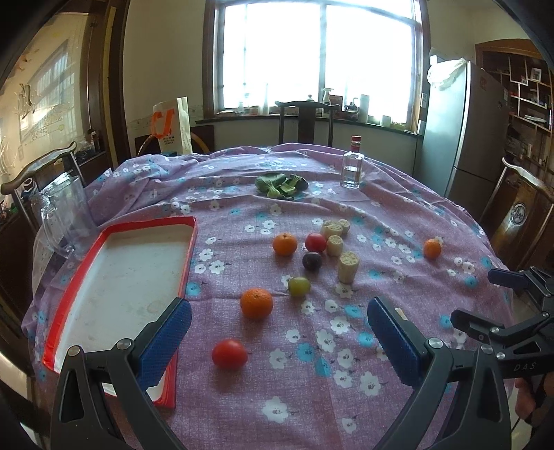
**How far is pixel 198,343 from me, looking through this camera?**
20.1 cm.

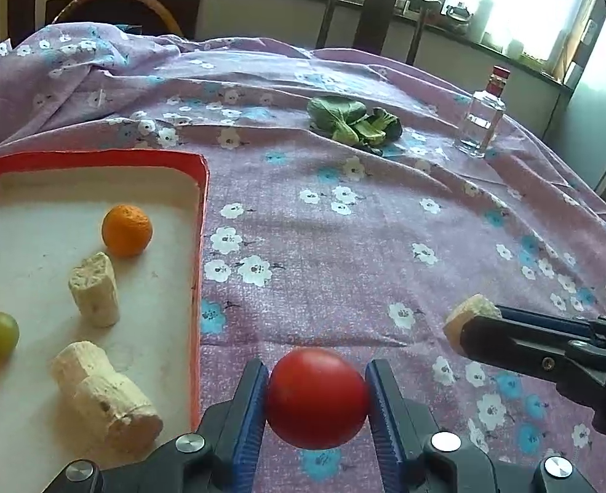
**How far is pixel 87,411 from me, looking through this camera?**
13.3 cm.

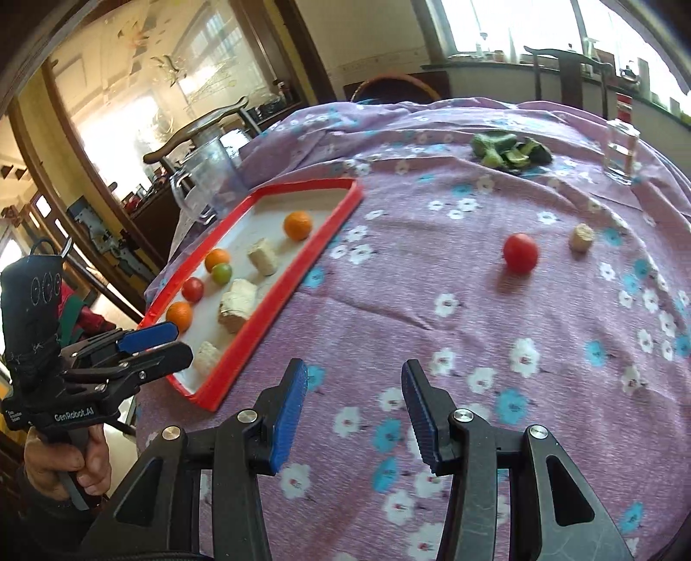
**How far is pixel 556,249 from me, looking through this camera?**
18.8 cm.

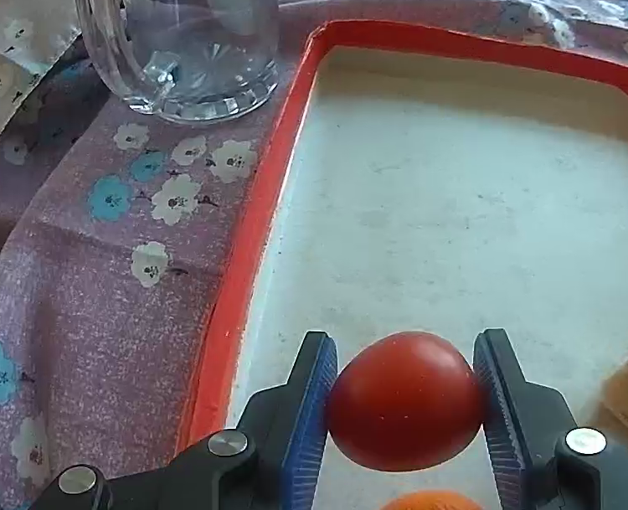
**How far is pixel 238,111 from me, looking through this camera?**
26.3 cm.

